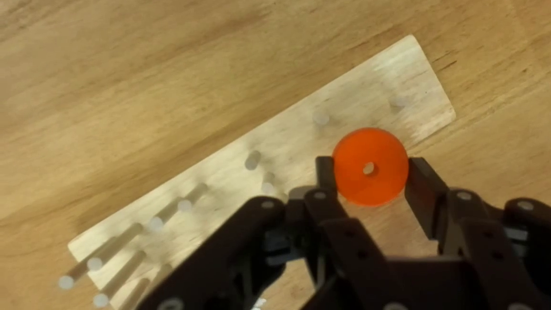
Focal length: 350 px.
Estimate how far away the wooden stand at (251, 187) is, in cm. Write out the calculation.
True size ≈ 21.4 cm
Edges: (94, 282), (436, 76)
Size in pixels = √((436 − 94)² + (282 − 76)²) = 399 px
Depth = focal length × true size / size in pixels = 350 × 21.4 / 399 = 18.8 cm
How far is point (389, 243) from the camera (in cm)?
21.4
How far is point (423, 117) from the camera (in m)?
0.194
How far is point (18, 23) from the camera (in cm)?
18.0
